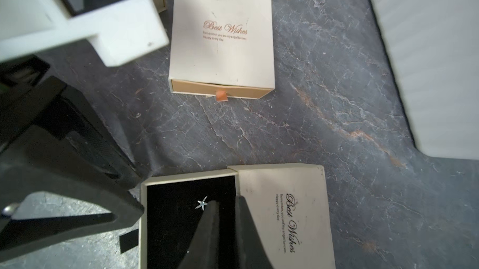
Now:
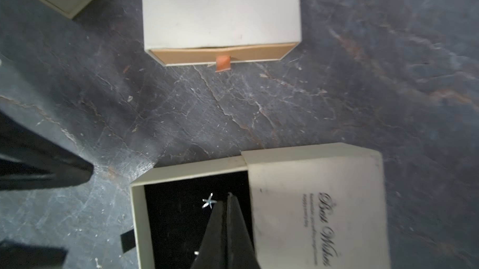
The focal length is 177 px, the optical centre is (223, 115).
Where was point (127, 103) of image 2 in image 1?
[135, 118]
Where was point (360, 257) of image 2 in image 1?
[314, 243]
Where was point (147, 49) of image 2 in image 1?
[170, 78]
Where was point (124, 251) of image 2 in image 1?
[121, 251]
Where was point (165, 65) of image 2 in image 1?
[172, 92]
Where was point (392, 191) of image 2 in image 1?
[333, 201]
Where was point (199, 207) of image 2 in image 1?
[193, 209]
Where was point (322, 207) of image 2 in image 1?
[288, 205]
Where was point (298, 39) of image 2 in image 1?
[273, 87]
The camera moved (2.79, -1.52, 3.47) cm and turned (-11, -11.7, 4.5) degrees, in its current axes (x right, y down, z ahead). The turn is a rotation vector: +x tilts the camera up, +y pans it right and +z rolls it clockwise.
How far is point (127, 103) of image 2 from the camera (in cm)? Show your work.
In image 1: (135, 118)
Lens distortion: small
Without the rotation = (135, 118) rotated by (11, 11.7, -4.5) degrees = (175, 90)
Parallax in x = 175 - 127 = 48 px
Pixels from centre = 175 - 223 = -48 px
Depth = (focal length · move right - pixels from centre · move ahead) / parallax = (177 · 2.79 - (-48) · 3.47) / 48 = (493.83 - (-166.56)) / 48 = 660.39 / 48 = 13.8 cm
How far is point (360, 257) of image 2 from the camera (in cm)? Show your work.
In image 1: (314, 243)
Lens distortion: small, but non-square pixels can throw off triangulation
Estimated depth ≈ 10.3 cm
